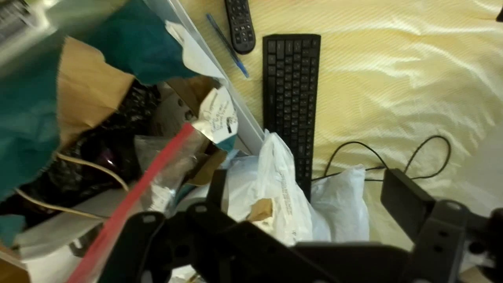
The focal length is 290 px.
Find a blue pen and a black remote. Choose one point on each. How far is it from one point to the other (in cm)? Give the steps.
Blue pen: pixel (238, 62), depth ≈ 62.4 cm
Black remote: pixel (240, 40), depth ≈ 58.5 cm
Difference across the image ≈ 3.4 cm
Depth difference = 62.4 − 58.5 = 3.9 cm
Total distance = √(difference across the image² + depth difference²) = √(3.4² + 3.9²) = 5.2 cm
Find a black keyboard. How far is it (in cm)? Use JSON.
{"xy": [290, 49], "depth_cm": 63.1}
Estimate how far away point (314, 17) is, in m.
0.62
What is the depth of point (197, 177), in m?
0.38
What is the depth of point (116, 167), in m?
0.38
